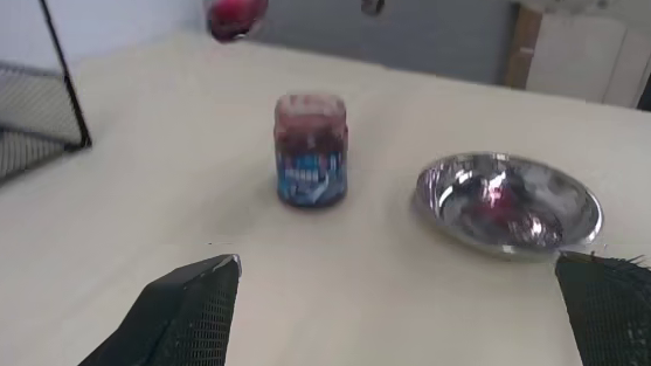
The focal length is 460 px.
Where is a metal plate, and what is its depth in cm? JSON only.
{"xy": [507, 205], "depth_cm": 37.1}
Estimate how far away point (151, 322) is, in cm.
6.9
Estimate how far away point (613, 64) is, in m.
0.868
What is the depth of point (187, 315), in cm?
7.4
